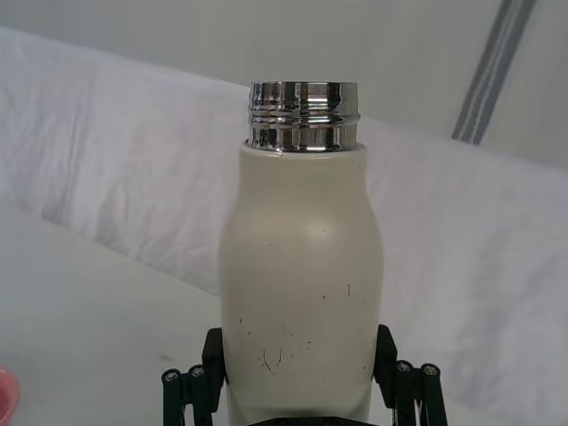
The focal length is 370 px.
Distance of the surface at x=89, y=227 from the lens?
696 millimeters
Distance of the surface at x=488, y=271 from the lens?
484 millimeters
Distance of the surface at x=438, y=254 from the lens?
501 millimeters
Distance of the surface at x=294, y=332 from the lens?
128 millimeters
Distance of the surface at x=101, y=179 from the lens?
674 millimeters
Distance of the surface at x=404, y=420 from the lens?
132 millimeters
